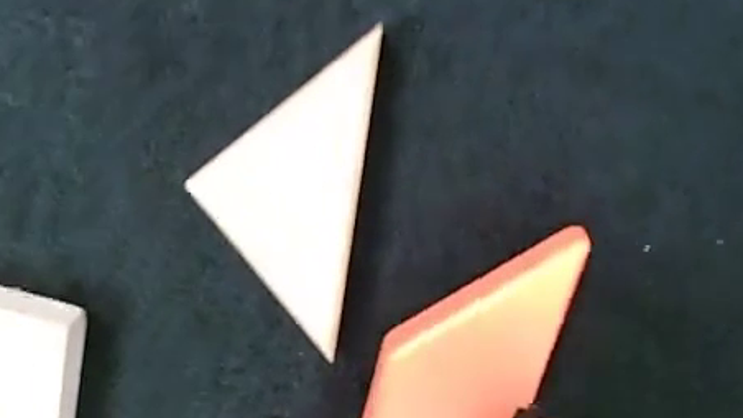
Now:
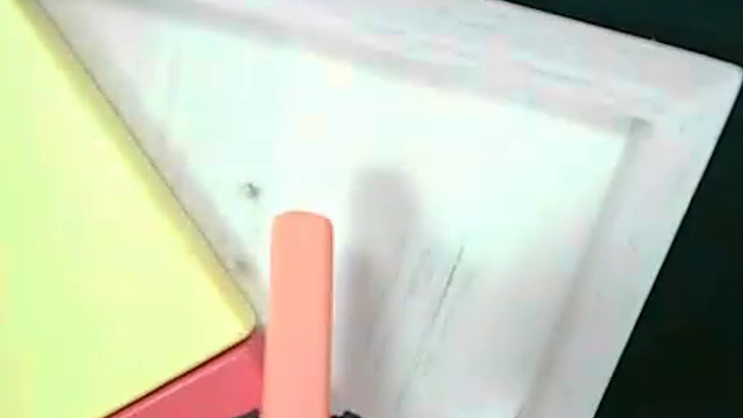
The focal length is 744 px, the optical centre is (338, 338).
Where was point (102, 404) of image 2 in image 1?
out of view
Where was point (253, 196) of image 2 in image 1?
out of view
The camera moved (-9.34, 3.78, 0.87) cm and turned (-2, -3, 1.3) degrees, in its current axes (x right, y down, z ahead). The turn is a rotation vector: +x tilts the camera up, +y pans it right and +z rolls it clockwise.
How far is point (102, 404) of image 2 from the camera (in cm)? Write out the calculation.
Match in image 1: out of view, so can't triangulate
Depth by eye ≈ 14.5 cm
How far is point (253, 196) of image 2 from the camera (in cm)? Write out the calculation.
Match in image 1: out of view, so can't triangulate
Depth by eye ≈ 13.0 cm
